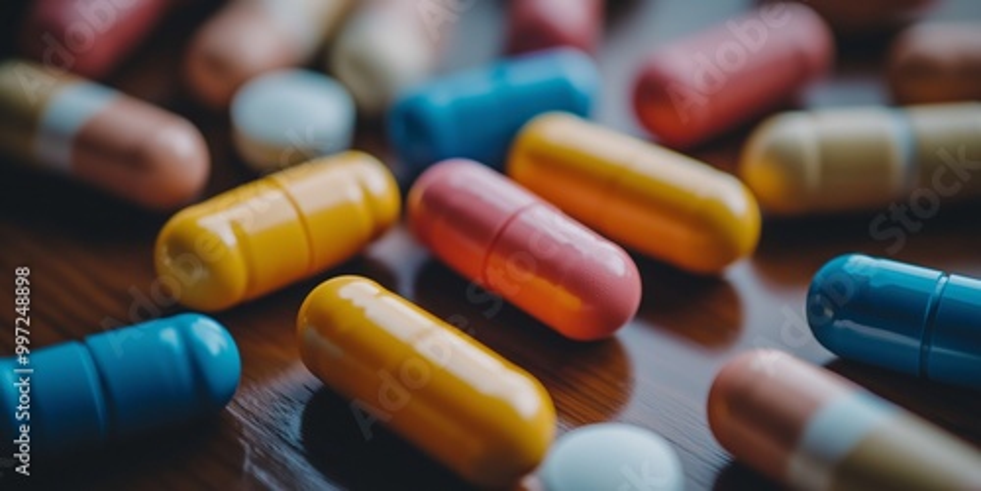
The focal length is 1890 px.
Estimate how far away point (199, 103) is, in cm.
16.5
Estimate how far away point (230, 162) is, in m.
0.159
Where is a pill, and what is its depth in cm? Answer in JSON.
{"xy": [636, 193], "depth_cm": 14.6}
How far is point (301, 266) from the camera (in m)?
0.143
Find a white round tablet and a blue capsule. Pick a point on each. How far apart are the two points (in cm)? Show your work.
White round tablet: pixel (291, 118), depth: about 15.5 cm
Blue capsule: pixel (489, 107), depth: about 15.6 cm
Difference across the image: about 1.6 cm
Depth difference = 15.6 - 15.5 = 0.1 cm
Straight-line distance = sqrt(difference across the image^2 + depth difference^2) = sqrt(1.6^2 + 0.1^2) = 1.6 cm
